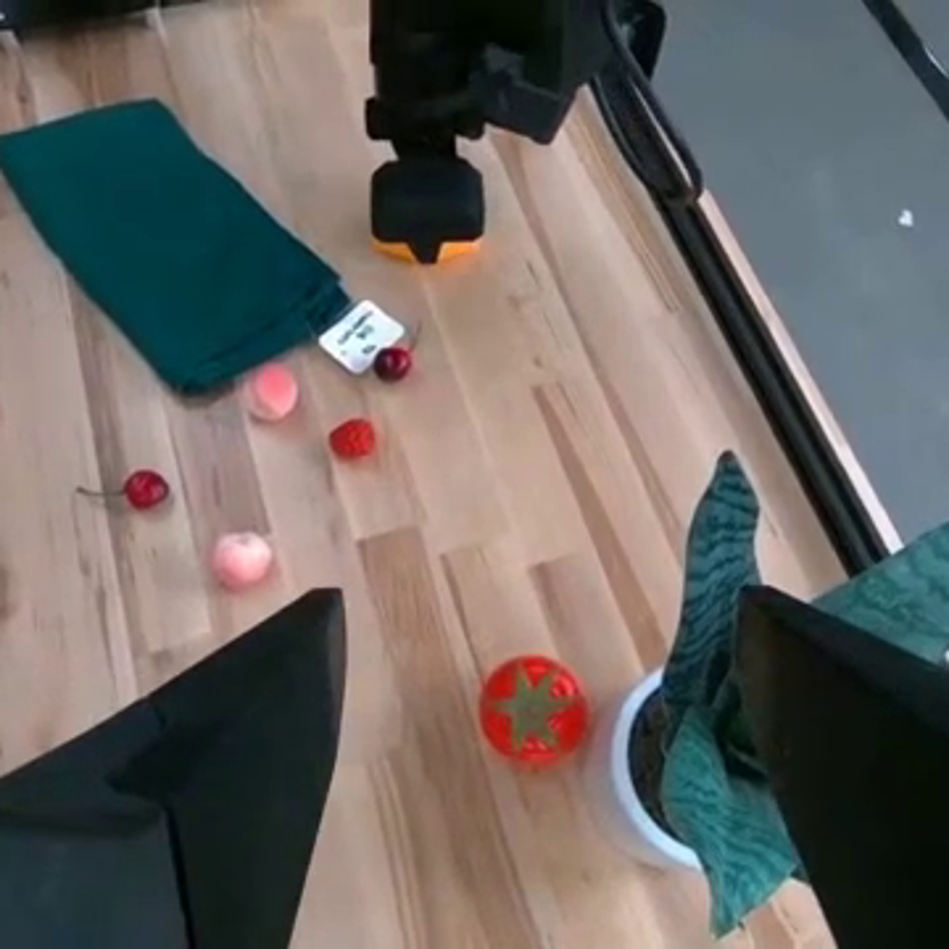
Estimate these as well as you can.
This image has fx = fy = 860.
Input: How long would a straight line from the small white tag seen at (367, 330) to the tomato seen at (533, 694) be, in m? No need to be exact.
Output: Roughly 0.26 m.
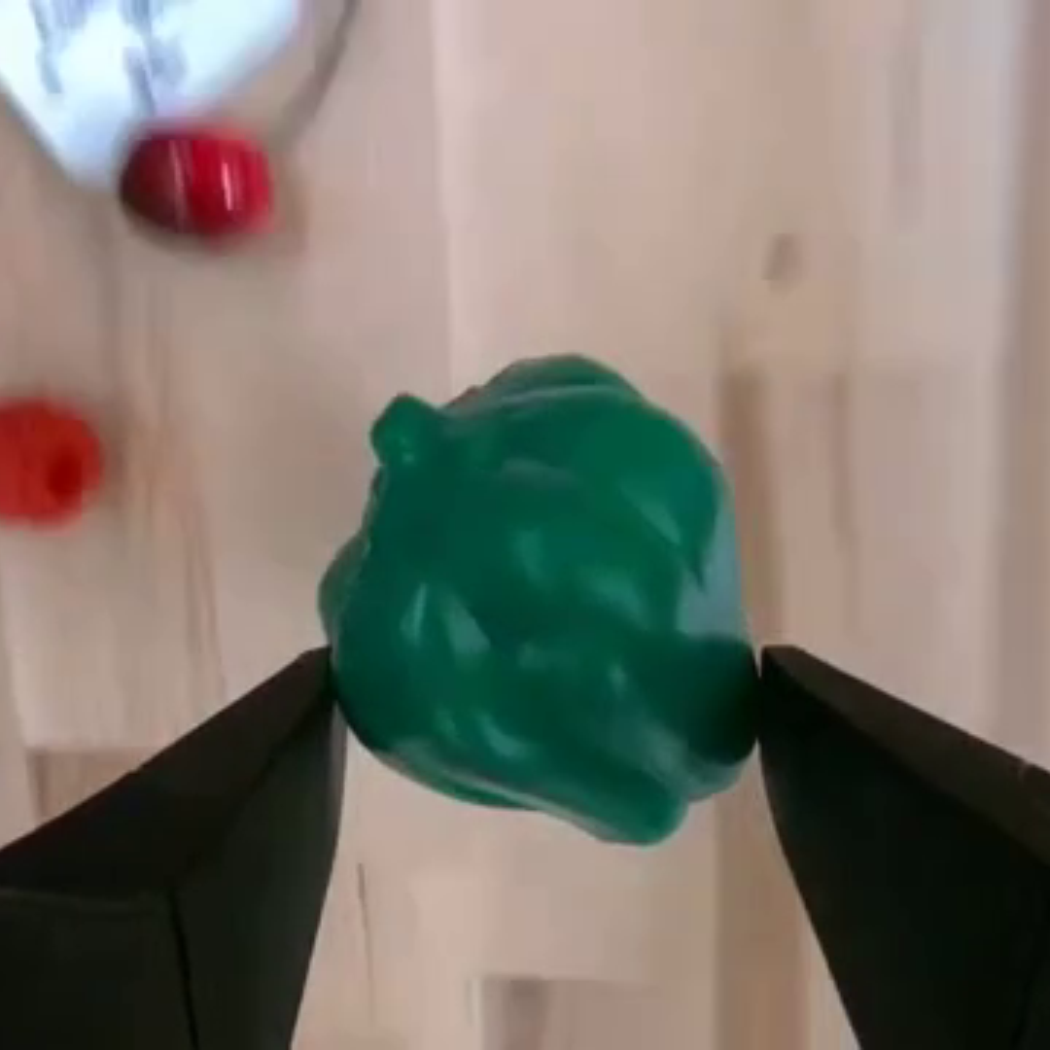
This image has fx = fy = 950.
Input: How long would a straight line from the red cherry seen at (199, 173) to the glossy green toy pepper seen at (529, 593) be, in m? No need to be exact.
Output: Roughly 0.10 m.
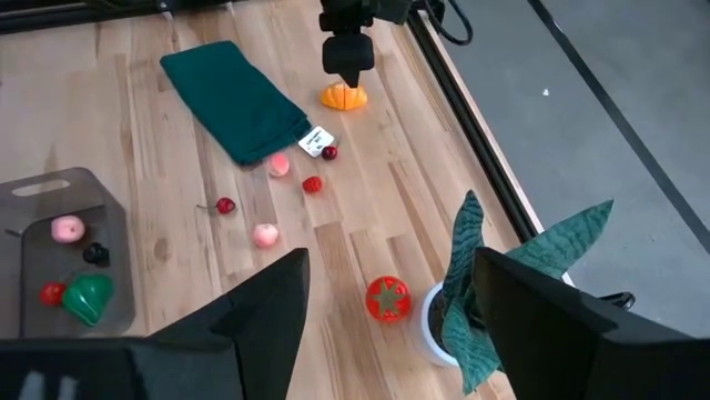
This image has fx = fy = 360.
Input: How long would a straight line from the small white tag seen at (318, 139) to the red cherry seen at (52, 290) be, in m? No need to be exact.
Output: Roughly 0.38 m.
